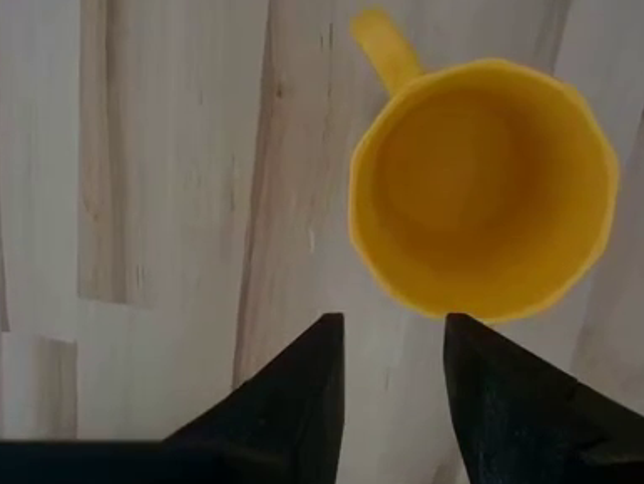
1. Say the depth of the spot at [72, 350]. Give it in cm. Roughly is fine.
Approx. 32 cm
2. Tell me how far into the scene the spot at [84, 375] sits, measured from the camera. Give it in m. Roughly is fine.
Approx. 0.32 m
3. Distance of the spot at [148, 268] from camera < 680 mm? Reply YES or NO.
YES
